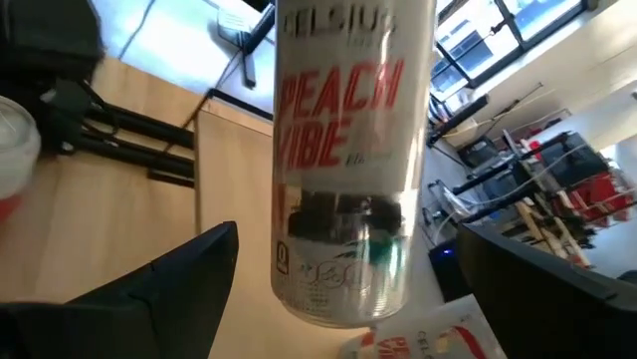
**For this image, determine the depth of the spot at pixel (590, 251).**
336.0 cm

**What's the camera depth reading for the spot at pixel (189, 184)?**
47.6 cm

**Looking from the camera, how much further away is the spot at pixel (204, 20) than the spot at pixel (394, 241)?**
223.5 cm

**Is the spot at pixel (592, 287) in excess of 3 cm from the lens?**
yes

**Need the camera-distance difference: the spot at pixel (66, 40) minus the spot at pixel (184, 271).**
21.4 cm

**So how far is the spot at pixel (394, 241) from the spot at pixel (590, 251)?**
434.8 cm

